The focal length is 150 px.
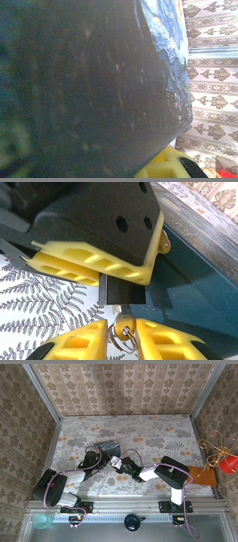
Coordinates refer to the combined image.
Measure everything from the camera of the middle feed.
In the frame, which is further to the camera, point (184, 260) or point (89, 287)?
point (89, 287)

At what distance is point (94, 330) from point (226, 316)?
0.075 metres

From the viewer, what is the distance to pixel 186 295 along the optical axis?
0.097 meters

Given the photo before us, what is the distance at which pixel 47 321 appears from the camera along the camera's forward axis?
0.126 meters

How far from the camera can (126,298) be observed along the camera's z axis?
78 mm

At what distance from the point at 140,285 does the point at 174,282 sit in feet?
0.097

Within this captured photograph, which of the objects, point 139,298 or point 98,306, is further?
point 98,306

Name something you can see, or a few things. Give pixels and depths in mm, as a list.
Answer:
- key (124, 324): 86 mm
- padlock (121, 291): 76 mm
- blue painted tin (193, 293): 93 mm

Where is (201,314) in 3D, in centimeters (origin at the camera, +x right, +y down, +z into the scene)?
(5.3, 2.8, 9.4)

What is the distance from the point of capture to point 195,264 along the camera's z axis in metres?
0.084

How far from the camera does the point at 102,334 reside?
0.072 m

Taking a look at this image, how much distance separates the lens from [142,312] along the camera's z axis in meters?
0.135

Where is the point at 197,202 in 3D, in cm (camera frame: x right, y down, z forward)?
(22.7, -20.4, 42.2)

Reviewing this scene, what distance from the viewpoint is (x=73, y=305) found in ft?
0.463

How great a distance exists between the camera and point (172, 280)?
0.327ft

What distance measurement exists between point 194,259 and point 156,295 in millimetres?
43

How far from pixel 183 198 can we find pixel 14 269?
1.419ft

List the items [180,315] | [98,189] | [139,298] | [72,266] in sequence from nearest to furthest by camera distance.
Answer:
1. [98,189]
2. [72,266]
3. [139,298]
4. [180,315]
